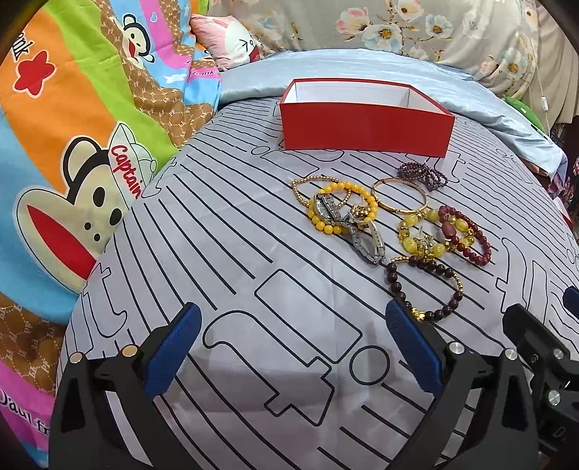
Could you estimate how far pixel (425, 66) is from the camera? Maybe 0.744 meters.
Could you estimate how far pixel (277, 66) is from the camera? Maybe 0.637 meters.
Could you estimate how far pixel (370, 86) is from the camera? Maybe 0.336 meters.
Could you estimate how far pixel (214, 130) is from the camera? Maybe 0.362 meters.
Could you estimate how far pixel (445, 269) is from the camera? Maybe 0.144 meters.
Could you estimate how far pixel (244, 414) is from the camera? Maybe 0.101 meters.
